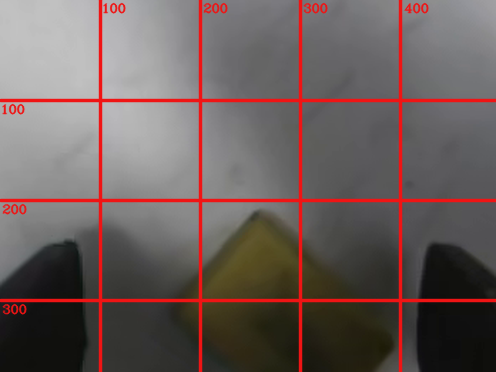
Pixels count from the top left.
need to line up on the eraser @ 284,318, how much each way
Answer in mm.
right: 6; down: 0
